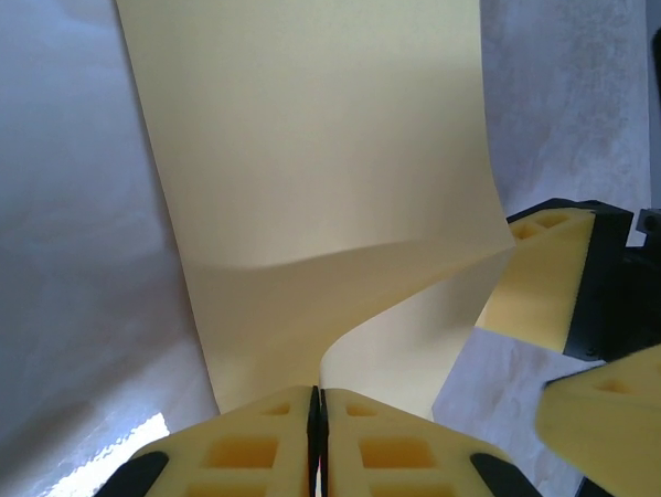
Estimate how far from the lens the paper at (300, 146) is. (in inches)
5.1 in

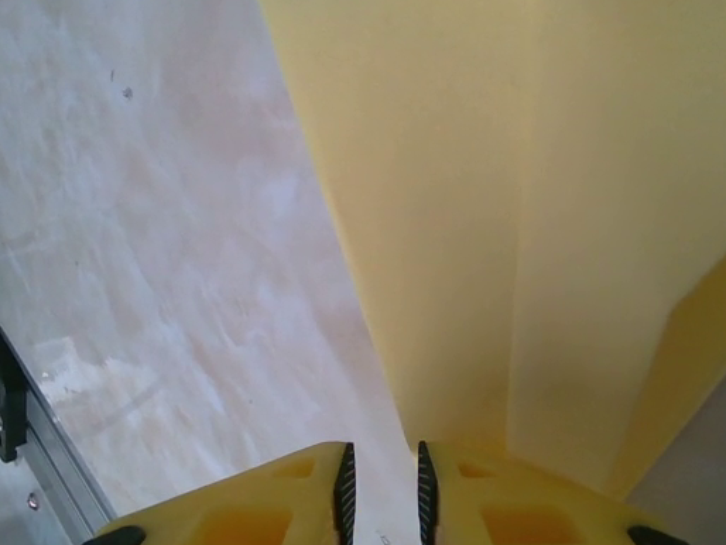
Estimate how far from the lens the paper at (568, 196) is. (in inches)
3.1 in

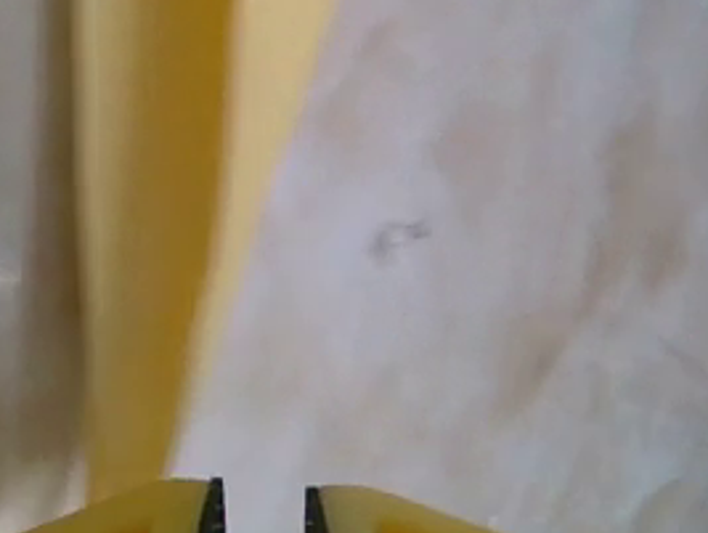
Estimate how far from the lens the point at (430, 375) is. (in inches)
6.5 in

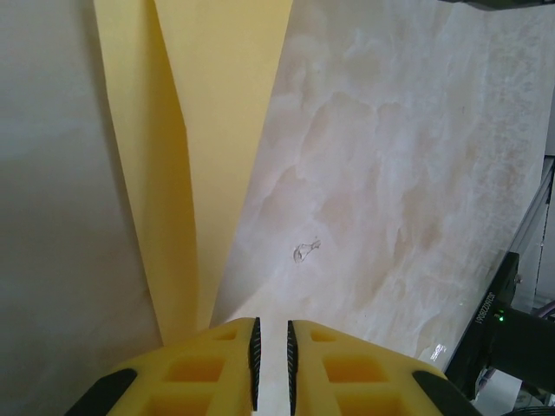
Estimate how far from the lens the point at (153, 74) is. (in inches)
2.8 in

